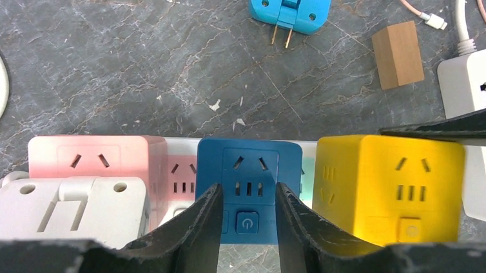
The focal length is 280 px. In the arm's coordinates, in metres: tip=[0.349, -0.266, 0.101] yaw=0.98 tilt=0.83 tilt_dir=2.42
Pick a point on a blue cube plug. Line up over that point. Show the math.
Blue cube plug: pixel (245, 164)
Where the gripper would land: (246, 188)
Error right in the picture ≈ 0.001 m
Error up in the picture ≈ 0.014 m
Picture right, in the arm's axes = (cos(yaw), sin(yaw)) = (cos(0.98), sin(0.98)) = (0.557, 0.830)
Picture up, in the arm's axes = (-sin(yaw), cos(yaw)) = (-0.830, 0.557)
Move = error right * picture right + error up * picture up = 0.001 * (0.557, 0.830) + 0.014 * (-0.830, 0.557) = (-0.011, 0.009) m
Goal = tip + move = (0.349, -0.266) + (-0.011, 0.009) = (0.338, -0.257) m
Length of the move = sqrt((-0.011)^2 + 0.009^2) = 0.014 m
Lined up already (within 0.02 m)? 0.014 < 0.02, so yes
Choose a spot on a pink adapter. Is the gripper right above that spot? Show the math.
Pink adapter: pixel (65, 156)
Where the gripper would land: (246, 188)
Error right in the picture ≈ -0.093 m
Error up in the picture ≈ 0.020 m
Picture right, in the arm's axes = (cos(yaw), sin(yaw)) = (cos(0.98), sin(0.98)) = (0.557, 0.830)
Picture up, in the arm's axes = (-sin(yaw), cos(yaw)) = (-0.830, 0.557)
Move = error right * picture right + error up * picture up = -0.093 * (0.557, 0.830) + 0.020 * (-0.830, 0.557) = (-0.068, -0.066) m
Goal = tip + move = (0.349, -0.266) + (-0.068, -0.066) = (0.281, -0.332) m
Length of the move = sqrt((-0.068)^2 + (-0.066)^2) = 0.095 m
Lined up (within 0.02 m)? 0.095 >= 0.02, so no
